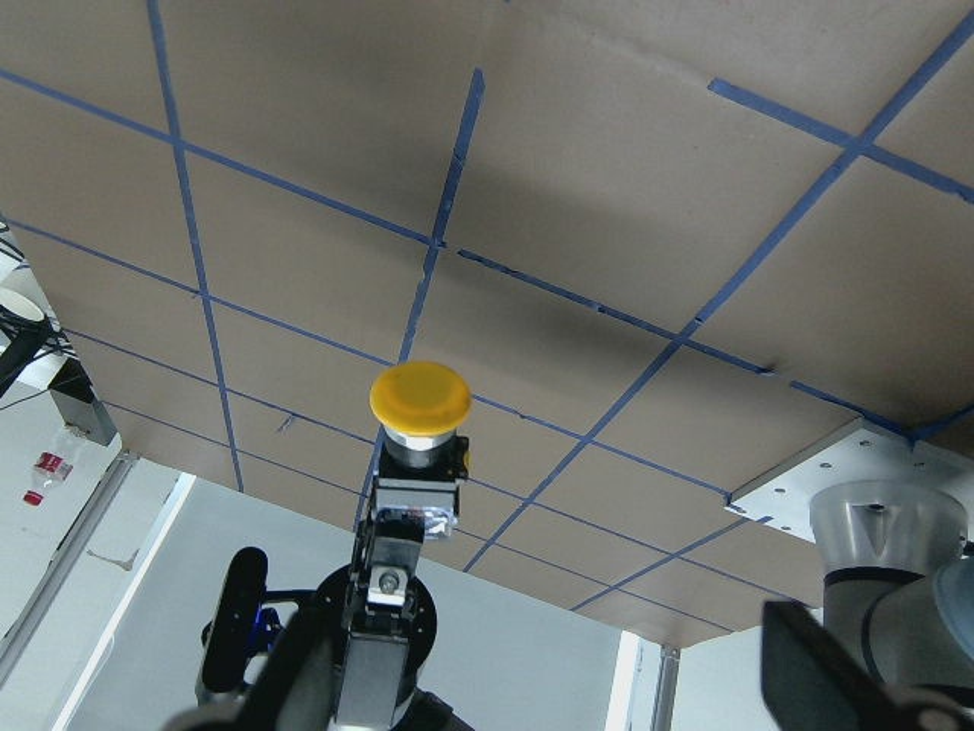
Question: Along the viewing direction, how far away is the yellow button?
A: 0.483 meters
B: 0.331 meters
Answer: B

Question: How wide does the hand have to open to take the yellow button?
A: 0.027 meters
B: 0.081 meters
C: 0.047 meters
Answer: C

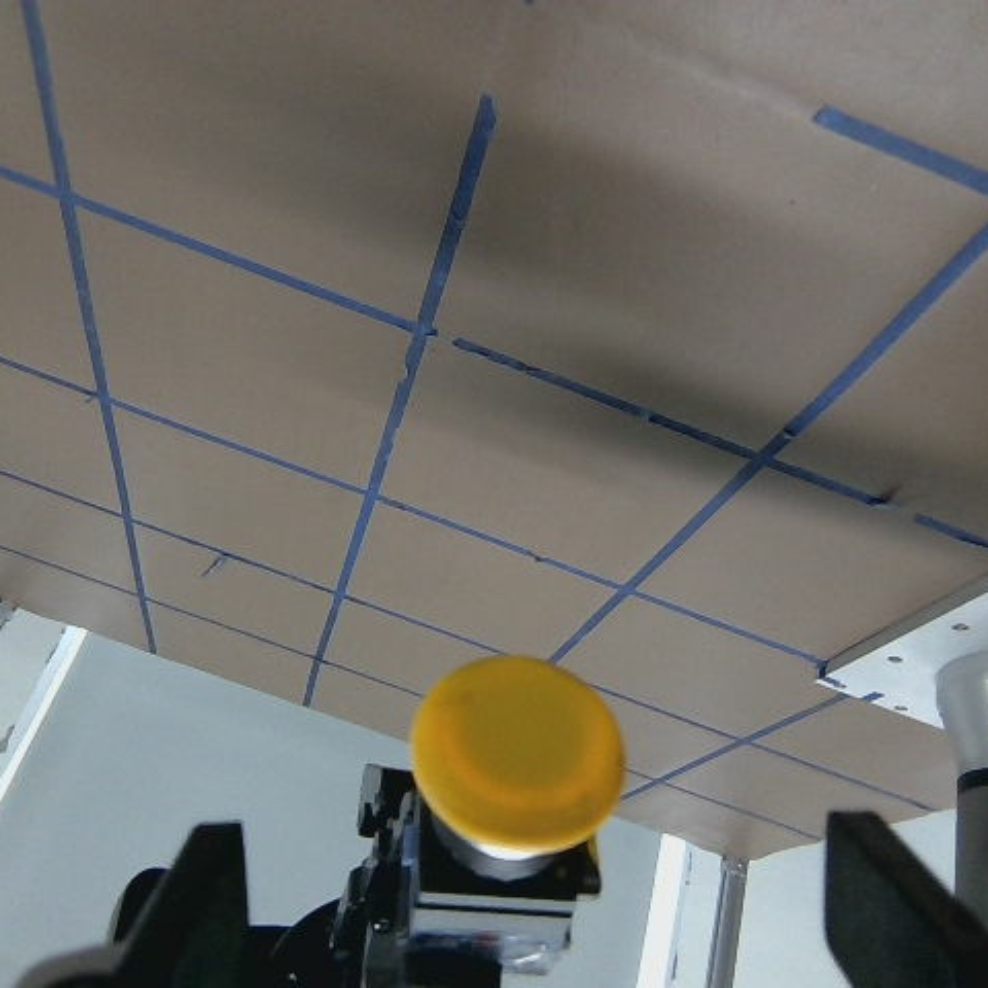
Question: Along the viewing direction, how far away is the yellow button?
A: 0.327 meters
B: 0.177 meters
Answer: B

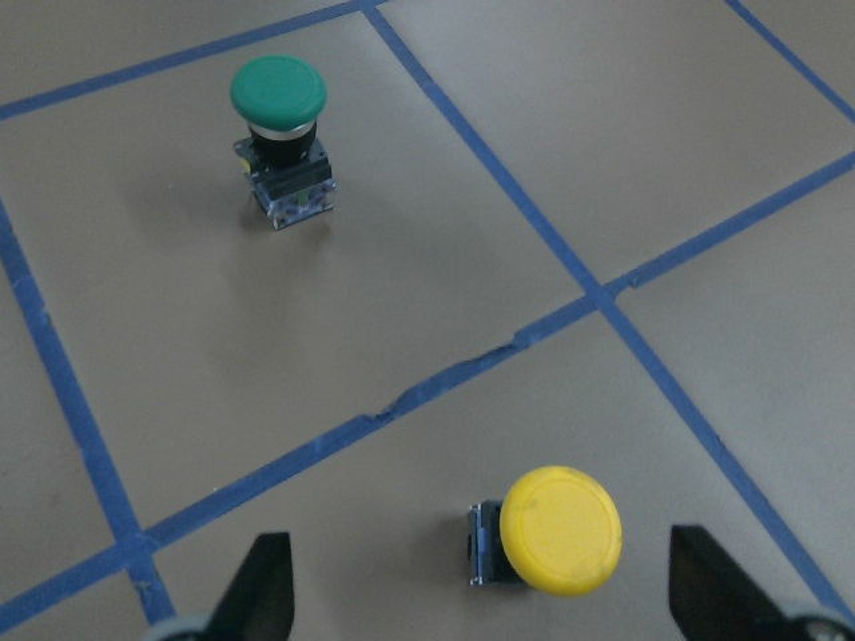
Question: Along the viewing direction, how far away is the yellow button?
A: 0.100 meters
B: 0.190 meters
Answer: B

